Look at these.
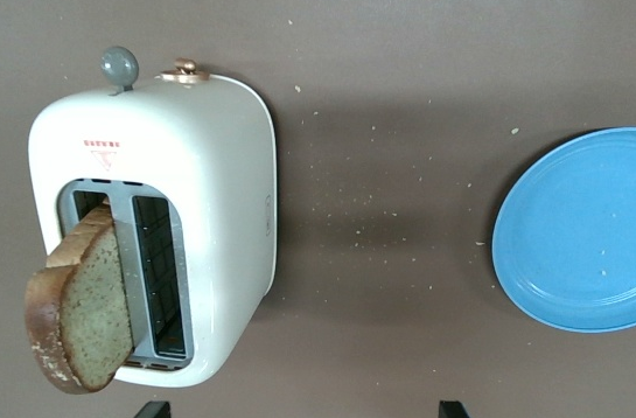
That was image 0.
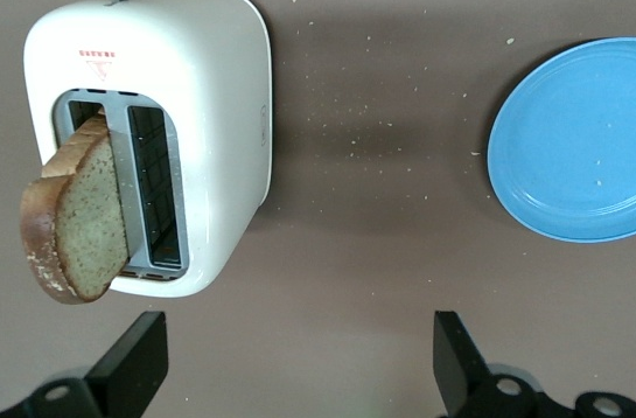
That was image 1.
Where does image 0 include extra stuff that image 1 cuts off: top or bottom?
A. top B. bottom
A
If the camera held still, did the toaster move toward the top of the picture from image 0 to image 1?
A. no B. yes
B
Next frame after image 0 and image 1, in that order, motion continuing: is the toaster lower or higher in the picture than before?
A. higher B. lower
A
